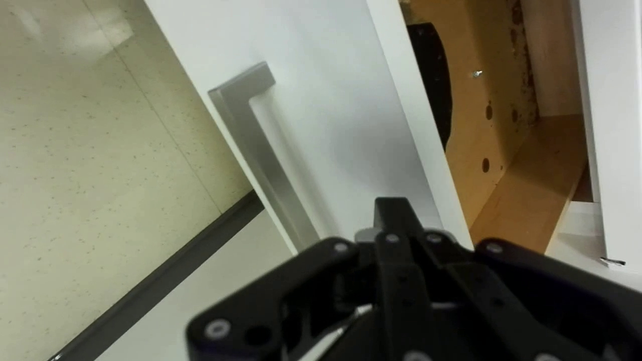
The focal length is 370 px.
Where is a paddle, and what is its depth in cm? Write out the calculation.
Position in the image: (435, 79)
Edges: (420, 23), (451, 125)
Apparent size = sqrt((451 - 420)^2 + (125 - 23)^2) = 107 px
Actual size: about 11.4 cm
Distance from the camera = focal length * actual size / apparent size = 370 * 11.4 / 107 = 39.4 cm
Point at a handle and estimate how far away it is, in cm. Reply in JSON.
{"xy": [268, 167], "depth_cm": 20.0}
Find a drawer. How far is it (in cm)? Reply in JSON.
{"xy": [421, 116], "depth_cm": 16.1}
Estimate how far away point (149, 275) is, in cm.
88.8
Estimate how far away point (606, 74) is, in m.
0.33
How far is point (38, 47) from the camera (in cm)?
72.6
